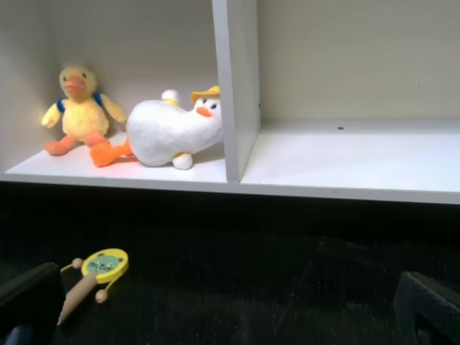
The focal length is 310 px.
Query: Does nudging the yellow duck on its left side, as the camera sees it, move it closer or farther, relative to the white goose plush?
Result: closer
Query: If you extend the line from the white goose plush through the yellow duck beyond the yellow duck, does it keep heading right or left horizontally?
Result: left
Query: Would a small pan to the right move the rattle closer to the edge of the picture?
Result: yes
Query: Which way must the camera pan, left or right, for the rattle to arrive at the middle of the frame?
Result: left
Query: Printing this photo line by line beginning at the top, would the white goose plush start printing earlier than the rattle?
Result: yes
